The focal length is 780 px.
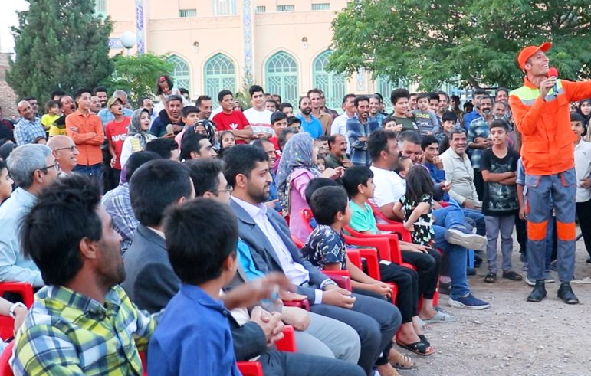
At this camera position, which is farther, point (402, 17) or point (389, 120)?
point (402, 17)

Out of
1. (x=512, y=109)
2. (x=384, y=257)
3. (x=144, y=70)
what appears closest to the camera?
(x=384, y=257)

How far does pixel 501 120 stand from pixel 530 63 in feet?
4.11

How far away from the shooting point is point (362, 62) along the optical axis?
54.0 ft

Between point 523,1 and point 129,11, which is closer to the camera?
point 523,1

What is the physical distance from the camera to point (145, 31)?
2824 cm

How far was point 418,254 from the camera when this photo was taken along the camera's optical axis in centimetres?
539

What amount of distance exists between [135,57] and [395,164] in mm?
16950

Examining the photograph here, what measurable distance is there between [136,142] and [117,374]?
592 centimetres

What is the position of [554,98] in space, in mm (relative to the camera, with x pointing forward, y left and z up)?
(6125, -2049, 709)

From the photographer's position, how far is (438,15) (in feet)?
49.8

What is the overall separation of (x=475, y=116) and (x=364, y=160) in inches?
129

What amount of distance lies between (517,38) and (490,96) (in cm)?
462

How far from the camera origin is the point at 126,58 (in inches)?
847

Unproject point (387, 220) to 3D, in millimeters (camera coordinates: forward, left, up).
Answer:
(6122, -723, -253)

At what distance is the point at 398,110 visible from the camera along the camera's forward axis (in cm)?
870

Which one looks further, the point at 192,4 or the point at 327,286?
the point at 192,4

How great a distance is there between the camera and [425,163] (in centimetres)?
724

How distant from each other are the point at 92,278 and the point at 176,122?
6432 millimetres

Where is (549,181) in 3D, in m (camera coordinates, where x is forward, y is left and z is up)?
(6.32, -2.07, 0.06)

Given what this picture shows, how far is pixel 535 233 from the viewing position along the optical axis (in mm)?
6445

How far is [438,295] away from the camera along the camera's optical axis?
255 inches

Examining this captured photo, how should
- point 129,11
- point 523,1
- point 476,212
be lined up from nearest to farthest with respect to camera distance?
1. point 476,212
2. point 523,1
3. point 129,11
